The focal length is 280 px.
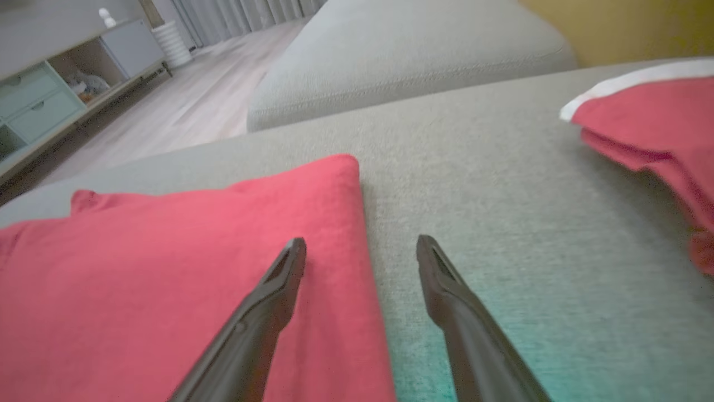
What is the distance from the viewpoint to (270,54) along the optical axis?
2110 mm

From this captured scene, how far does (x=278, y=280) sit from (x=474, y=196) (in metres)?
0.12

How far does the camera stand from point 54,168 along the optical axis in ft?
5.23

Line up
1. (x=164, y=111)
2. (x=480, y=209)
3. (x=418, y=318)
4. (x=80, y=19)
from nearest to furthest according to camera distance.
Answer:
(x=418, y=318) → (x=480, y=209) → (x=164, y=111) → (x=80, y=19)

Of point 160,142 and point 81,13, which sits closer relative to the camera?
point 160,142

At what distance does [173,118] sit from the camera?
5.284ft

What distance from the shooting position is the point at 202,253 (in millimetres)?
125

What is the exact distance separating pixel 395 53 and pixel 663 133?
0.40 meters

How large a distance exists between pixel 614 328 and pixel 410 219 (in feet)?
0.31

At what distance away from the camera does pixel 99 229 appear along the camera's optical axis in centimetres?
15.3

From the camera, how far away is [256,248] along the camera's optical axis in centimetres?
12.2

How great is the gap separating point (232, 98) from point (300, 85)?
1409 mm

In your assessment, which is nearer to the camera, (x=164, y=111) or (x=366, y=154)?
(x=366, y=154)

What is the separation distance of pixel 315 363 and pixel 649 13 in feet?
1.78

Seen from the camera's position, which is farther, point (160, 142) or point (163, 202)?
point (160, 142)

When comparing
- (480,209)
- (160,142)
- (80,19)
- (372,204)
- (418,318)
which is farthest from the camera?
(80,19)

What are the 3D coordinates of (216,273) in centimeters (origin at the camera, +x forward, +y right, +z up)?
(11.7, -6.1, -2.2)

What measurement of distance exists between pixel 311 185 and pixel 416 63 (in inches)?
14.09

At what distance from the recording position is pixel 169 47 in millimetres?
2538

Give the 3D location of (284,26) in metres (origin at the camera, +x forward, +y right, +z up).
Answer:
(2.803, -0.754, 2.039)

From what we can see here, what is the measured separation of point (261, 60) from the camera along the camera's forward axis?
2.07 metres

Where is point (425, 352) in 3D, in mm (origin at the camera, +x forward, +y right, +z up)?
(104, 26, -49)

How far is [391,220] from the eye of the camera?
0.498 ft
